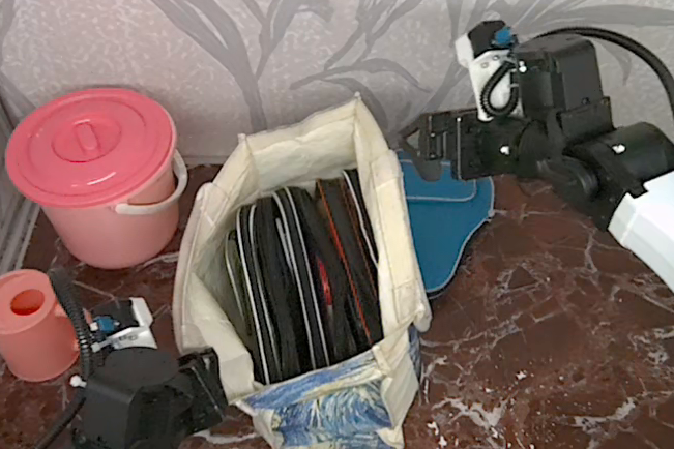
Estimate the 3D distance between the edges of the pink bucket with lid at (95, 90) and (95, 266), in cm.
24.6
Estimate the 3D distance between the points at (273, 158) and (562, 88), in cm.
39.6
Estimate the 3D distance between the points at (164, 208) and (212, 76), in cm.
24.9
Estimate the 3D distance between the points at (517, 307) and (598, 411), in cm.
17.5
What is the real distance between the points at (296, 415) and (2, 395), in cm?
41.6
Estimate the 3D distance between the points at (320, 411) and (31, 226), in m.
0.61
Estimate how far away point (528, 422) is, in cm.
94.9
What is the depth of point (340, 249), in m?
0.91
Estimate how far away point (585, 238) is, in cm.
113.3
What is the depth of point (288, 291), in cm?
88.8
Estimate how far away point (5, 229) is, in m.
1.21
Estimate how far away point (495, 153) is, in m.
0.71
